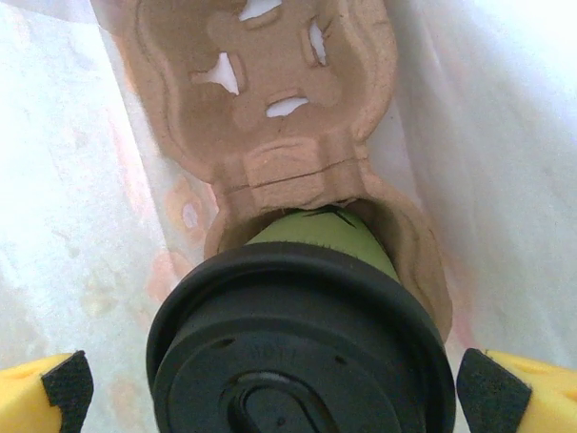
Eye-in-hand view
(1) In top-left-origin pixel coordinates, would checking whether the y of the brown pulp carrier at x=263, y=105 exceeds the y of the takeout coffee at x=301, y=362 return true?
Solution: No.
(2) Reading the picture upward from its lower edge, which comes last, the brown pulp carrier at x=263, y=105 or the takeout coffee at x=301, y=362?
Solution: The brown pulp carrier.
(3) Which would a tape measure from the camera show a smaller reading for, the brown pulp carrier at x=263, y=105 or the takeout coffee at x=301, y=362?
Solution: The takeout coffee.
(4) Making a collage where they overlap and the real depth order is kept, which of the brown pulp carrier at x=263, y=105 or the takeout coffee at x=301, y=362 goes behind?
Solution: The brown pulp carrier.
